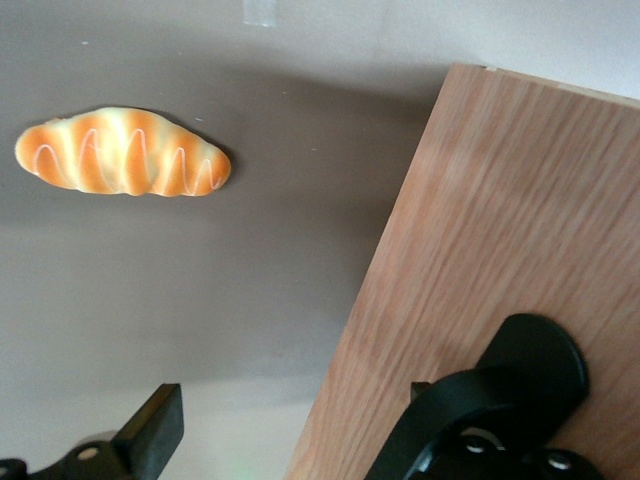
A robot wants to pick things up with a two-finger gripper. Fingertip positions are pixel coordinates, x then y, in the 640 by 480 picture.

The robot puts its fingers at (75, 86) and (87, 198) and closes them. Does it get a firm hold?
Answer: Yes

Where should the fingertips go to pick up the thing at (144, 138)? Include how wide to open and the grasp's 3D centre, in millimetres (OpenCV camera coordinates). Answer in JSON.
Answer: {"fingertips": [[134, 91], [135, 198]], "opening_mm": 81, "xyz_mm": [-139, -72, 286]}

